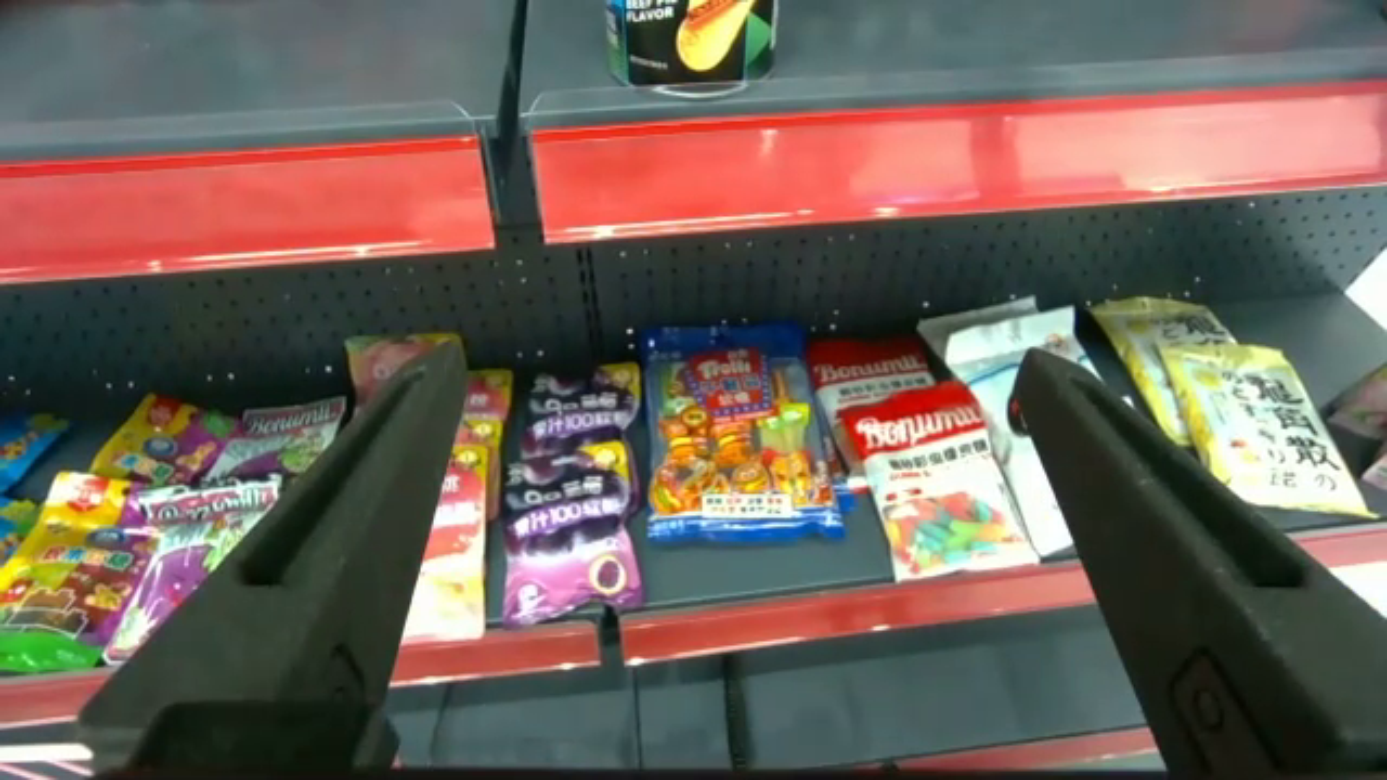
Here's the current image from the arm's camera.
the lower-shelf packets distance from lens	64.4 cm.
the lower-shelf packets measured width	15.7 cm.
